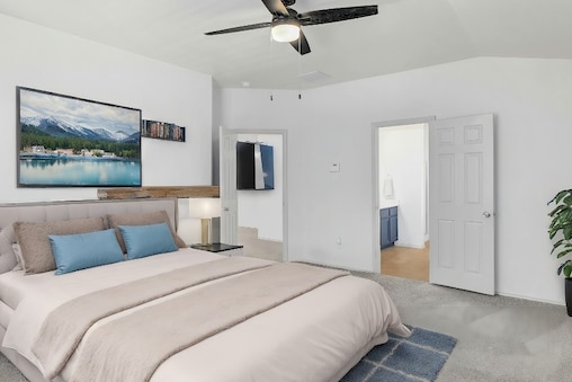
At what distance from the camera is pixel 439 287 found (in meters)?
4.47

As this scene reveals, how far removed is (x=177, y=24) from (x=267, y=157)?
16.2 ft

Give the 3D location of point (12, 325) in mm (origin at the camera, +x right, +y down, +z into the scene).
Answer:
(-1756, 860, 2349)

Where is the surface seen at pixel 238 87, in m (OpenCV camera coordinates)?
(-0.72, -1.56, 5.53)

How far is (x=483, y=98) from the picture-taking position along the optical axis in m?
4.27

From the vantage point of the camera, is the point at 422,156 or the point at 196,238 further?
the point at 422,156

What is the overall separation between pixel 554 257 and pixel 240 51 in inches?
158

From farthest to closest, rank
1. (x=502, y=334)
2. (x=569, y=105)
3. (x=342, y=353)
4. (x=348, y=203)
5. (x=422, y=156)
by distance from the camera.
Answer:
(x=422, y=156) → (x=348, y=203) → (x=569, y=105) → (x=502, y=334) → (x=342, y=353)

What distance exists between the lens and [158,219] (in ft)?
12.7

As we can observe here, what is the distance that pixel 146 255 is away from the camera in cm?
344

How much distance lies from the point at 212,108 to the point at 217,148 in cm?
56

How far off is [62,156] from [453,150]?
421 cm

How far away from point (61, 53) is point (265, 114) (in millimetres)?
2851

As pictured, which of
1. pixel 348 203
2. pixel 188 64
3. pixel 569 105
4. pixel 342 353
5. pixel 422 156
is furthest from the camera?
pixel 422 156

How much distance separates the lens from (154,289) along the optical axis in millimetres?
2401

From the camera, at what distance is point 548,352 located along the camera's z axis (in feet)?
9.31

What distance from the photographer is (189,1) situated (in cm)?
299

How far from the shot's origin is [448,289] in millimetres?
4431

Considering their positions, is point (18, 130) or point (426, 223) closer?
point (18, 130)

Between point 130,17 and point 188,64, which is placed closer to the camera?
point 130,17

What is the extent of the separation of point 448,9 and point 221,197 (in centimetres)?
332

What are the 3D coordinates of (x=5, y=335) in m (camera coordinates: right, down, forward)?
(-1.91, 0.98, 2.48)

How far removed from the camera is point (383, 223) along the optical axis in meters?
6.66
